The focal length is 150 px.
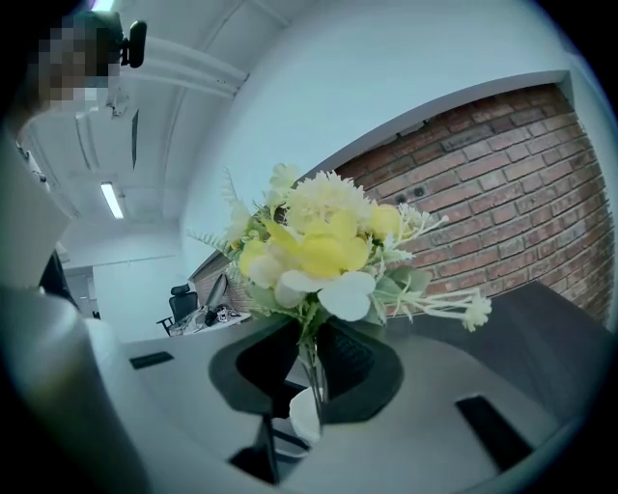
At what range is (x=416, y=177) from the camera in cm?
43.1

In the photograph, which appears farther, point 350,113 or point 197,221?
point 197,221

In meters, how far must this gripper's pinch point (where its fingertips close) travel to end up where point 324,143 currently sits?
0.589

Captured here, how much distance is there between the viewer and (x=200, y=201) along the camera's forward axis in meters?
1.506

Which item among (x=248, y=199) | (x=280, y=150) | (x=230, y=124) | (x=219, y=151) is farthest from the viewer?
(x=219, y=151)

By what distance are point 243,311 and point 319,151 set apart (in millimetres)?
1493

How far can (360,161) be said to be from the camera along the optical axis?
547mm

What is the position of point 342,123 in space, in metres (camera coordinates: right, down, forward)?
(0.122, -0.442, 0.441)

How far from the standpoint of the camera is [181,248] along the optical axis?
2953 mm

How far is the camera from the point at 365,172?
21.37 inches

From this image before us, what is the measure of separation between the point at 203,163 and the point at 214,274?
57.11 inches

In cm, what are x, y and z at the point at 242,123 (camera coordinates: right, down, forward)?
(-49.7, -90.8, 85.2)

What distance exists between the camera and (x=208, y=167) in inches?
51.49

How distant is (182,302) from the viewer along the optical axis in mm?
1751

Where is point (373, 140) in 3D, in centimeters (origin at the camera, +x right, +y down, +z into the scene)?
(23.1, -37.4, 43.6)

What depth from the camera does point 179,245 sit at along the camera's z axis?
2923 millimetres

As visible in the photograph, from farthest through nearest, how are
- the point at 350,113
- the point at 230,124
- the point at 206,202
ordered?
the point at 206,202, the point at 230,124, the point at 350,113

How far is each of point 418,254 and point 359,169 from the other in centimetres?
41.0

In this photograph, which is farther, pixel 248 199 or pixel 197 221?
pixel 197 221

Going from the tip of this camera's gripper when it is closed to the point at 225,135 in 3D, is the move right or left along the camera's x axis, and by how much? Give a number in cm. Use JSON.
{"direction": "left", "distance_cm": 75.2}

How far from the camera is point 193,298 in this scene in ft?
6.067

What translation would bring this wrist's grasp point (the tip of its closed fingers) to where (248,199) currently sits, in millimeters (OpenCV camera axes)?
(-362, -325, 726)

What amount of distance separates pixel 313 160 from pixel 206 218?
1.426m

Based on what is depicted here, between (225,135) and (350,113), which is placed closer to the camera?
(350,113)

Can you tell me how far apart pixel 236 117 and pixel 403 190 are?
1.373 metres

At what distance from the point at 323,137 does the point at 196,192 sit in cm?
196.8
